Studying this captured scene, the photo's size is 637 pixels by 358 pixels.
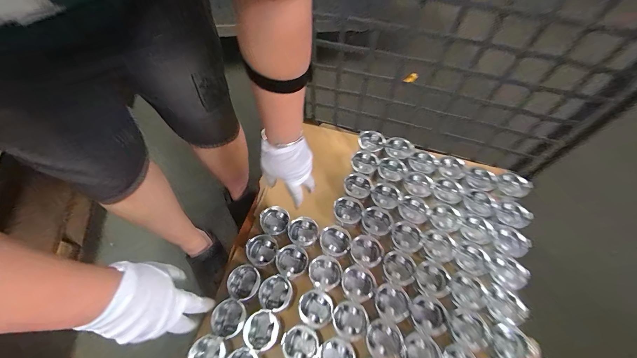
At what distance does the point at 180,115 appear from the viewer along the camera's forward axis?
48.0cm

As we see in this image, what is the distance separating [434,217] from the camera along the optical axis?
66.9cm

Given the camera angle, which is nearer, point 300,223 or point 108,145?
point 108,145

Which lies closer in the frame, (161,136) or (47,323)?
(47,323)

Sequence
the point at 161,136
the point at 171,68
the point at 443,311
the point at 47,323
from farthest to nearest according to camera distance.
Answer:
the point at 161,136, the point at 443,311, the point at 171,68, the point at 47,323

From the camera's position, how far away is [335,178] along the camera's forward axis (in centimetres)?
73.1

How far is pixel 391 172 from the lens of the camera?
734 mm

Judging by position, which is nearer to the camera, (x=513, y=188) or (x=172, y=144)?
(x=513, y=188)

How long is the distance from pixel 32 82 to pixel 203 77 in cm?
22.5

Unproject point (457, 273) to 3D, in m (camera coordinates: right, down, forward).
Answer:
(0.302, 0.205, 0.592)

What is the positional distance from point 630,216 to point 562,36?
2.021ft

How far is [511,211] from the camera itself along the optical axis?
2.224ft

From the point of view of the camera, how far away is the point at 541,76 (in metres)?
0.538

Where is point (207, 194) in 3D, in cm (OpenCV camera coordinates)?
(-36.1, 5.1, 88.8)

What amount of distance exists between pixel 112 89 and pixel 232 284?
0.439 metres

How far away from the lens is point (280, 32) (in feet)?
0.929

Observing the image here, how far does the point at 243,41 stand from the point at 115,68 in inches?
12.22

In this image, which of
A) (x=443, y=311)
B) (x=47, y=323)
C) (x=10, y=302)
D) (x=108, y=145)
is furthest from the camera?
(x=443, y=311)

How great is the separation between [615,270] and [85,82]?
1336 mm

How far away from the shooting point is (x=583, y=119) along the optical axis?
0.579m

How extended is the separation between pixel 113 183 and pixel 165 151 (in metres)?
0.358

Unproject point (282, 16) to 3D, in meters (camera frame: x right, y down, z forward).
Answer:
(-0.036, -0.161, 0.271)

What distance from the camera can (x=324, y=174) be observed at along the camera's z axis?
2.447ft
